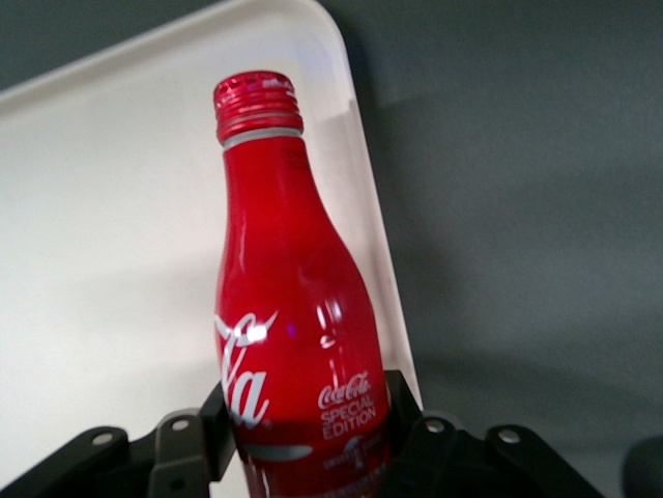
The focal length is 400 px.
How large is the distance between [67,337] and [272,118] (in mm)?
209

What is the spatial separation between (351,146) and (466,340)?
4.04 inches

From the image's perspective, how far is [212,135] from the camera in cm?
19.8

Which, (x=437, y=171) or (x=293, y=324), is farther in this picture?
(x=437, y=171)

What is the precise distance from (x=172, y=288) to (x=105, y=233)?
51 mm

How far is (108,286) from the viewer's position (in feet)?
0.74

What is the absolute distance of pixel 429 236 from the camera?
0.588ft

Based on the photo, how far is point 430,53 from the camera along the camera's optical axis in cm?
16.9

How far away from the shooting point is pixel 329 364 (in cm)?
10.7

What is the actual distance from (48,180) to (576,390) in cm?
29.3

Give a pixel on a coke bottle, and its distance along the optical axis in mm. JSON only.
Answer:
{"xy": [294, 310], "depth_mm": 106}

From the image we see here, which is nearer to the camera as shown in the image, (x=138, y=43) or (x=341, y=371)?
(x=341, y=371)

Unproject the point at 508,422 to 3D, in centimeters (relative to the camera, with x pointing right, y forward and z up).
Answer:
(7.9, 18.2, -8.0)

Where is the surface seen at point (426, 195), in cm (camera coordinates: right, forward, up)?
(4.0, 17.7, 2.4)

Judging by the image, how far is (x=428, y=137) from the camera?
0.569 ft

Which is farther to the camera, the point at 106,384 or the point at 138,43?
the point at 106,384

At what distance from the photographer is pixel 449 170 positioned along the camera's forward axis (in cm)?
17.3

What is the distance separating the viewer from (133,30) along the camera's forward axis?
7.91 inches
